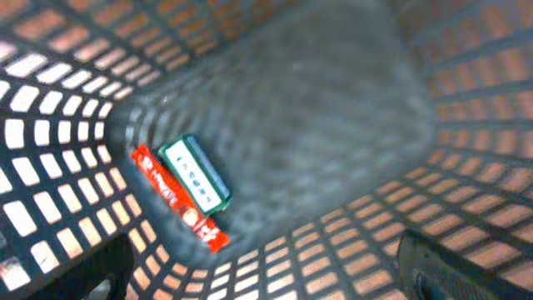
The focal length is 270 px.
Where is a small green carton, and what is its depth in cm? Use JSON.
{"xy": [181, 154], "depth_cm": 30.2}
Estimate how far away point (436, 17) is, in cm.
24.2
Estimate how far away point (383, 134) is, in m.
0.32
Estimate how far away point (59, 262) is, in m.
0.21
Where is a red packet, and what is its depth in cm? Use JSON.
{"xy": [175, 195], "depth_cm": 32.3}
